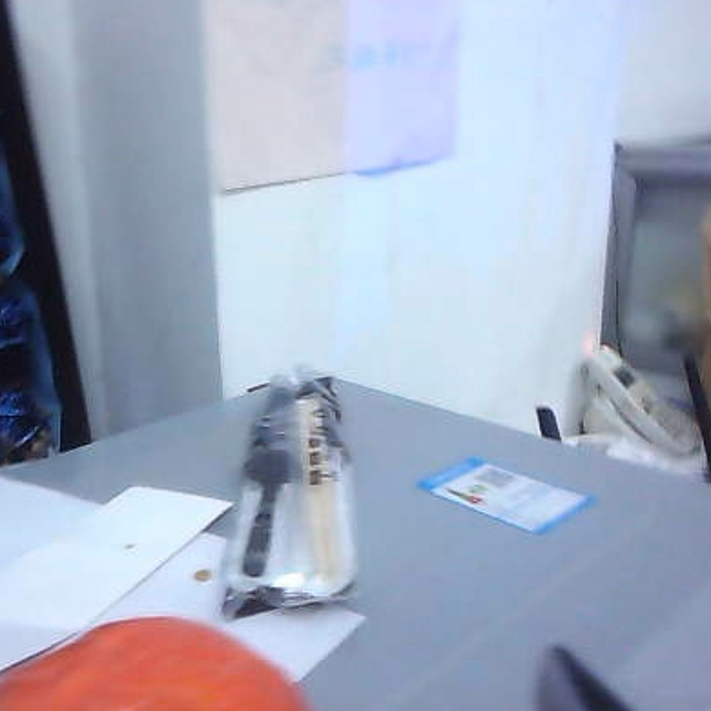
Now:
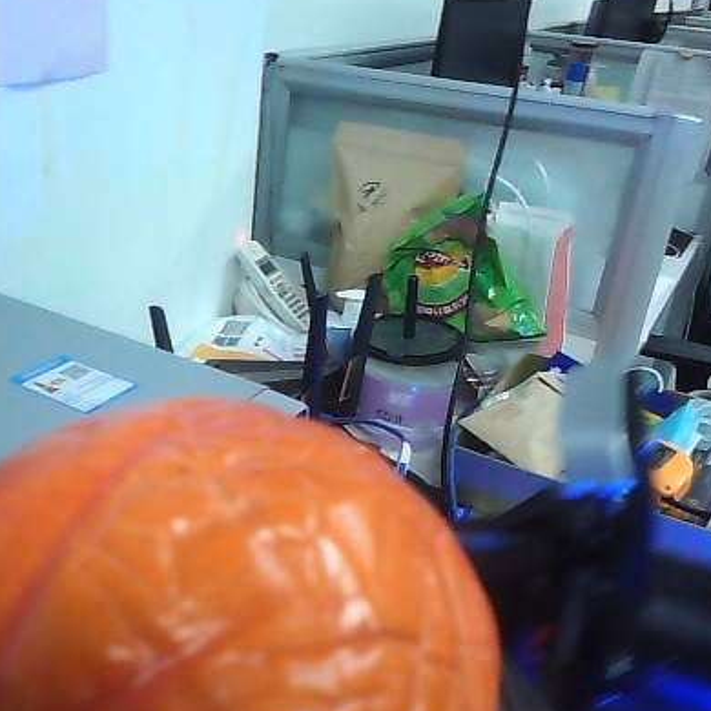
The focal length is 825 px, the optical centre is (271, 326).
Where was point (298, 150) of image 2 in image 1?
[647, 246]
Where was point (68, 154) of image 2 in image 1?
[413, 245]
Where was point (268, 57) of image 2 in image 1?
[616, 144]
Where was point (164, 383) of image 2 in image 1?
[629, 499]
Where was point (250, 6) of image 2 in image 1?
[602, 82]
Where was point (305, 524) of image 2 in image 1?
out of view
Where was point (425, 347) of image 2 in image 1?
out of view
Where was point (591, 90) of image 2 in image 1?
out of view
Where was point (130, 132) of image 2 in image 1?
[475, 221]
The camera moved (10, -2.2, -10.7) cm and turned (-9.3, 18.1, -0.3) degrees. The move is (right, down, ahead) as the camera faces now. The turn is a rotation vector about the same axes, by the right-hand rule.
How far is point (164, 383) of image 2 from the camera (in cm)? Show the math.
In image 1: (629, 499)
Lens distortion: small
With the camera's turn undone = (629, 499) rotated by (9.3, -18.1, 0.3) degrees = (344, 355)
Parallax in x = 344 - 164 = 180 px
Pixels from centre = 344 - 271 = 73 px
Depth = (focal length * move right - pixels from centre * move ahead) / parallax = (825 * 10 - 73 * (-10.7)) / 180 = (8250 - (-781.1)) / 180 = 9031.1 / 180 = 50.2 cm
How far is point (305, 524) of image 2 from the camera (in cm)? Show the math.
In image 1: out of view, so can't triangulate
Depth by eye: about 7.5 cm
